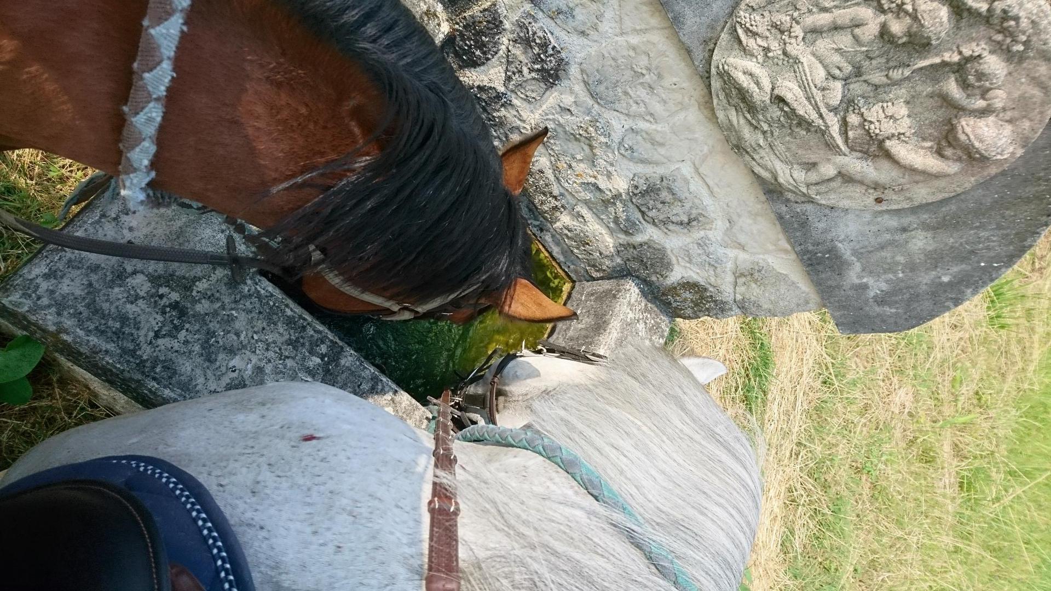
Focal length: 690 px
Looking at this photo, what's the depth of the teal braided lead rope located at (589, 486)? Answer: 1.24 metres
